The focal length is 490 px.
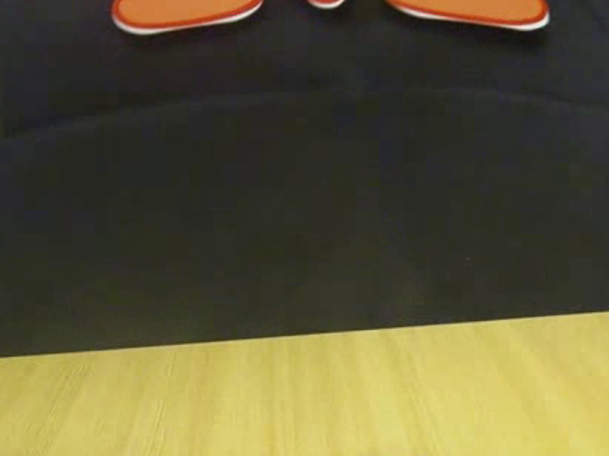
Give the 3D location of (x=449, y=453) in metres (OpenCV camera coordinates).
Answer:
(0.141, 0.213, 0.367)

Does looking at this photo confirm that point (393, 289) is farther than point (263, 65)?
Yes

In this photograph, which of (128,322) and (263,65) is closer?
(263,65)

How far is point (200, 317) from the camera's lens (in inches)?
21.06

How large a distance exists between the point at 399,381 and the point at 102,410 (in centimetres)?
33.1

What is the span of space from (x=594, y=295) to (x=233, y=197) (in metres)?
0.469

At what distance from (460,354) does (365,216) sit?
0.212m

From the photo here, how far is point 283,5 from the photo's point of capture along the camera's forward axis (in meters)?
0.353

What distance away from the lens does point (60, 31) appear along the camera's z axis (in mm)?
344

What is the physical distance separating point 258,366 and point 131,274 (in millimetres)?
188

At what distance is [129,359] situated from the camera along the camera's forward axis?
0.550 m

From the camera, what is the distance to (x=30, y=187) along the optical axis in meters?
0.423

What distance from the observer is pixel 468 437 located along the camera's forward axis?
15.14 inches

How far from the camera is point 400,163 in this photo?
0.439 metres

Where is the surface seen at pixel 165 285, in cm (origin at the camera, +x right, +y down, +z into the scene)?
(-15.3, 6.9, 50.4)

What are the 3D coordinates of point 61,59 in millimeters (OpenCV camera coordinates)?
(-194, -183, 359)

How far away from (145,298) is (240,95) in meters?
0.282

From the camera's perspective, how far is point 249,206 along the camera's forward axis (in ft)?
1.503

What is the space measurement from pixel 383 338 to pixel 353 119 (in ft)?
0.974

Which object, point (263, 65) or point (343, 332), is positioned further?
point (343, 332)

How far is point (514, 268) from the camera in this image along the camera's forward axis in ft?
1.677
